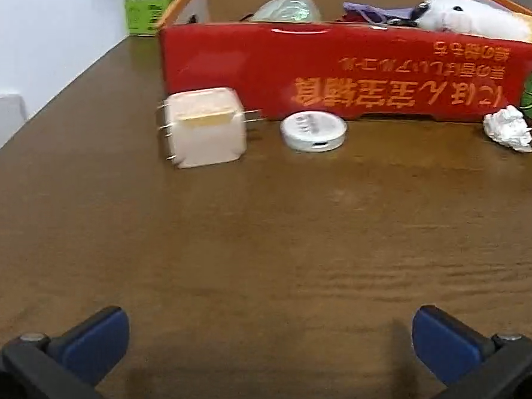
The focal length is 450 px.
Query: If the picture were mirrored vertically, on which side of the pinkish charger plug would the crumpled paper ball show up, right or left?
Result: Right.
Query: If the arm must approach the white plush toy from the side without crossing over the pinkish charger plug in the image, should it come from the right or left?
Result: Right.
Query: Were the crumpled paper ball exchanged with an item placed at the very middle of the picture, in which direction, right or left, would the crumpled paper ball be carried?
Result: Left.
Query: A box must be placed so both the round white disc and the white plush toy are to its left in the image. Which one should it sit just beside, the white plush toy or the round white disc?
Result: The white plush toy.
